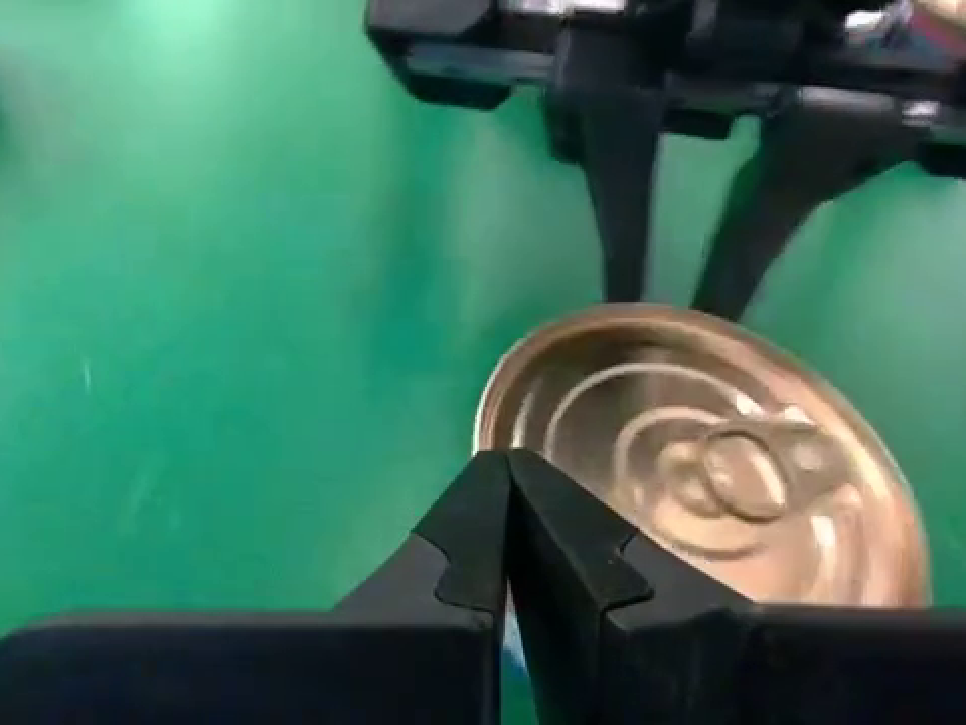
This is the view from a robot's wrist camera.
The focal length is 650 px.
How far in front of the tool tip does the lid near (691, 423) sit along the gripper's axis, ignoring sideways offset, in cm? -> 2.4 centimetres.
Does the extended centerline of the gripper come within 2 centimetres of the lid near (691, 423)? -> No.
